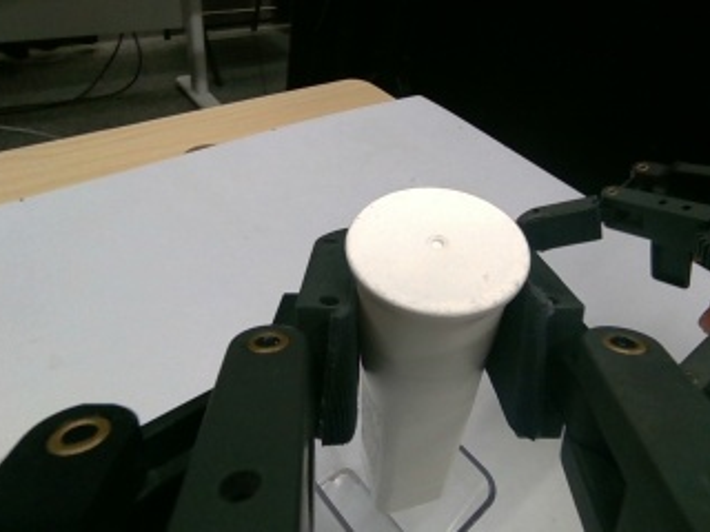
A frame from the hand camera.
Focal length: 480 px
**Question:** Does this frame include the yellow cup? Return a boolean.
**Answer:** False

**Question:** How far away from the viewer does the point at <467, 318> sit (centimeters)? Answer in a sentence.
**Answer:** In camera coordinates, the point at <467, 318> has a depth of 8.0 centimeters.

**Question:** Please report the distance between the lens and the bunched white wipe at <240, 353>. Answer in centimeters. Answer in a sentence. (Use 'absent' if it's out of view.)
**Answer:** absent

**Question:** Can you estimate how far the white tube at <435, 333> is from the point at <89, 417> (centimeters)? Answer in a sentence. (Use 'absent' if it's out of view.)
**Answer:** The distance of the point at <89, 417> from the white tube at <435, 333> is about 5.3 centimeters.

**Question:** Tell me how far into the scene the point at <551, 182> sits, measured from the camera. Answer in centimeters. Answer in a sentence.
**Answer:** The point at <551, 182> sits 44.3 centimeters from the camera.

